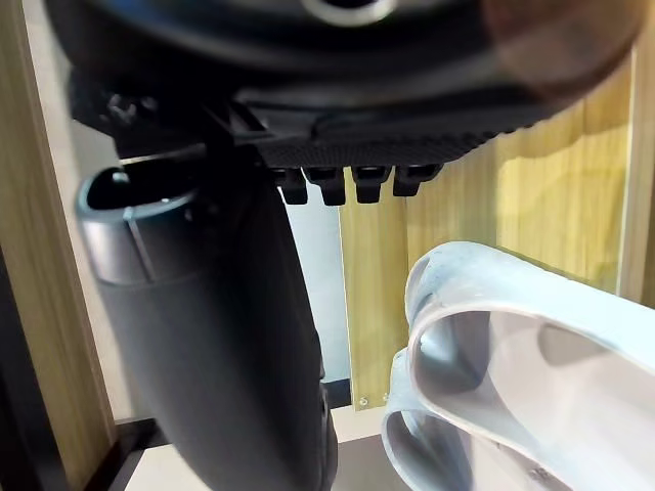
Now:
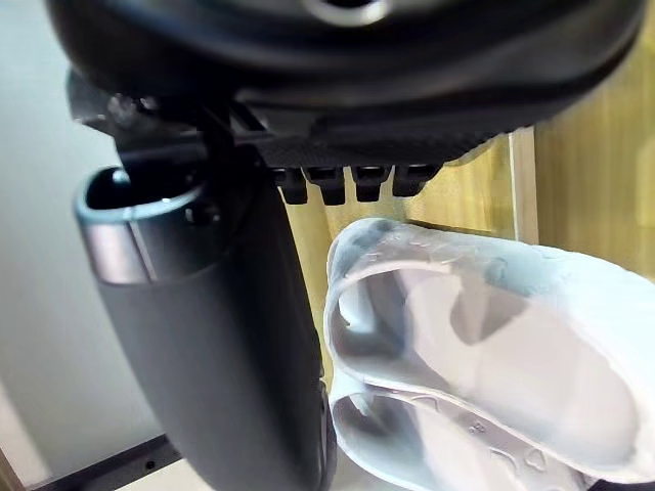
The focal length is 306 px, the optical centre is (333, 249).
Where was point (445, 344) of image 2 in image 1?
[520, 382]
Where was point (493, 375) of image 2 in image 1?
[567, 423]
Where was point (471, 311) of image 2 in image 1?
[554, 356]
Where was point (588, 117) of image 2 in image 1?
out of view
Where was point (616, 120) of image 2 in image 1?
out of view
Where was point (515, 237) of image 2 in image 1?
[611, 293]
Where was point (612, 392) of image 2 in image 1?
out of view
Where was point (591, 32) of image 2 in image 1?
on the gripper
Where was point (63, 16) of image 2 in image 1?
on the gripper
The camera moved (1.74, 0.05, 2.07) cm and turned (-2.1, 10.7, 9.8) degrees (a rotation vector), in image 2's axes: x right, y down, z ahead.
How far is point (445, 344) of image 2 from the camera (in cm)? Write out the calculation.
Match in image 1: (520, 382)
Lens distortion: small
With the camera's turn undone = (520, 382) rotated by (2.1, -10.7, -9.8) degrees = (464, 332)
Disparity in x = 464 - 445 = 19 px
Pixels from centre = 464 - 333 = 131 px
Depth = (focal length · move right - pixels from centre · move ahead) / disparity = (306 · 1.74 - 131 · 2.07) / 19 = (532.44 - 271.17) / 19 = 261.27 / 19 = 13.8 cm
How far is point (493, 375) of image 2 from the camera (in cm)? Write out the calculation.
Match in image 1: (567, 423)
Lens distortion: small
With the camera's turn undone = (567, 423) rotated by (2.1, -10.7, -9.8) degrees = (505, 357)
Disparity in y = 357 - 375 = -18 px
Pixels from centre = 357 - 249 = 108 px
Depth = (focal length · move down - pixels from centre · move ahead) / disparity = (306 · 0.05 - 108 · 2.07) / (-18) = (15.3 - 223.56) / (-18) = -208.26 / (-18) = 11.6 cm
